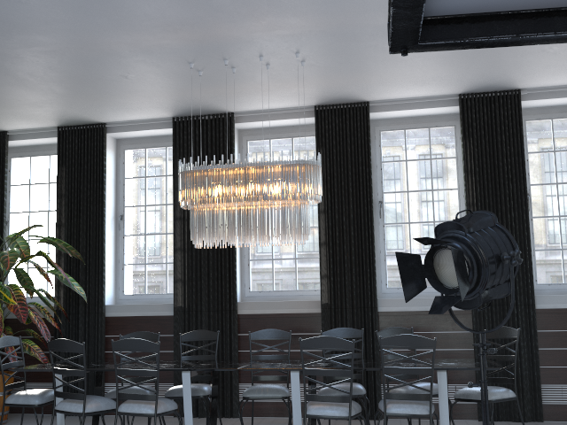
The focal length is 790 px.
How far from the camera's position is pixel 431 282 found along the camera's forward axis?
10.6 ft

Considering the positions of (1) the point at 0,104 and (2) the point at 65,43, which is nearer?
(2) the point at 65,43

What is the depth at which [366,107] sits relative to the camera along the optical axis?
8425 mm

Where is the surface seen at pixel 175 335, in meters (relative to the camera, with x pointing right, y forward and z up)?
(-1.18, 8.61, -1.34)

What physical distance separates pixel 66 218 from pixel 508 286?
264 inches

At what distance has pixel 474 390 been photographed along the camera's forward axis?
6509mm

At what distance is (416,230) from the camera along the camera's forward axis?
8.57 meters

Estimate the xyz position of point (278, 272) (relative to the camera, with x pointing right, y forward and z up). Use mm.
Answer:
(-56, 8865, -671)

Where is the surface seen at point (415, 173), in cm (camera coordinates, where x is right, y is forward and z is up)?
(145, 863, 42)

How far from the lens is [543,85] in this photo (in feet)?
26.0

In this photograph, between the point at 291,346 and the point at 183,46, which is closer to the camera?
the point at 183,46

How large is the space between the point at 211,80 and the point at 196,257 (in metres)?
2.17

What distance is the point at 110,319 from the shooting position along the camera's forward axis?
886 cm

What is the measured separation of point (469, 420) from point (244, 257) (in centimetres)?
294

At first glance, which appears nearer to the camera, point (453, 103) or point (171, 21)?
point (171, 21)

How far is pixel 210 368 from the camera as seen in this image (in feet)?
20.5

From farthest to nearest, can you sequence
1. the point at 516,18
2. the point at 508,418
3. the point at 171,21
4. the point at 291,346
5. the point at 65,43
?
the point at 291,346, the point at 508,418, the point at 65,43, the point at 171,21, the point at 516,18

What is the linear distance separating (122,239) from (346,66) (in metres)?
3.69

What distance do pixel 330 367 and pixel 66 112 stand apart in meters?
4.31

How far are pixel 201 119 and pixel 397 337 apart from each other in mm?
4021

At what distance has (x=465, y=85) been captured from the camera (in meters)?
7.85

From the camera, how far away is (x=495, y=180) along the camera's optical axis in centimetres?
804

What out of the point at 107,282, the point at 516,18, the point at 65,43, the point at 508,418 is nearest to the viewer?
the point at 516,18
